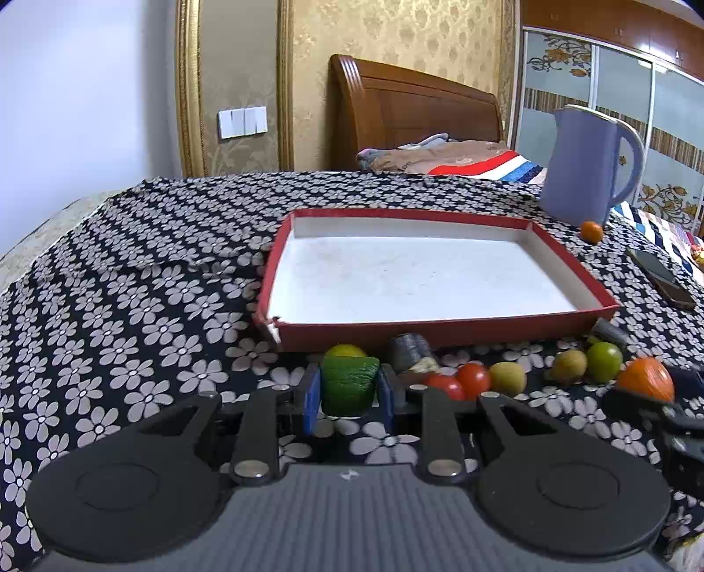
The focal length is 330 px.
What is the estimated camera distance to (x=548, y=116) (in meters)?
2.605

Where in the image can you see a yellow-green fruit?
(346, 351)

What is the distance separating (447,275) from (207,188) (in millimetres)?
472

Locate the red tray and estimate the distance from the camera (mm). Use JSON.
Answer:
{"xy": [440, 328], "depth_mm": 223}

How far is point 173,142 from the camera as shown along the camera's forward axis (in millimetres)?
816

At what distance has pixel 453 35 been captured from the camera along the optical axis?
1529mm

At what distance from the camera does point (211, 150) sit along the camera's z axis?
880 millimetres

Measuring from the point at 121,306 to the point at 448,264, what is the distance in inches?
13.55

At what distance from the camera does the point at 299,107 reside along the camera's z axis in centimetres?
107.6

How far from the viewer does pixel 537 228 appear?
1.232 feet

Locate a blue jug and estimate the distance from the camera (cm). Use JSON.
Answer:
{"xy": [590, 163], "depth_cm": 45.2}

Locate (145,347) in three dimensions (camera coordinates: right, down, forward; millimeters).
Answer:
(-165, 44, 229)

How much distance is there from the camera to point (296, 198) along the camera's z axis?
519 millimetres

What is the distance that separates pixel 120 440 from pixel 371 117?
1.385 metres

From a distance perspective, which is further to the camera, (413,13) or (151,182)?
(413,13)

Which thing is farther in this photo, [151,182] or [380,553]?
[151,182]

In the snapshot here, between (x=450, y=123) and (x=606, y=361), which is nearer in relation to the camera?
(x=606, y=361)

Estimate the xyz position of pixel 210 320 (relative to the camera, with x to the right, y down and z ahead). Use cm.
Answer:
(-11.5, 2.4, 25.9)

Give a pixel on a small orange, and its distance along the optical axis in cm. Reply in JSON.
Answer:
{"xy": [591, 232], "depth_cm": 44.0}

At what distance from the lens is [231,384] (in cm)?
20.6

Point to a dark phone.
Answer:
(660,277)

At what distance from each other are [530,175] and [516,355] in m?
1.883
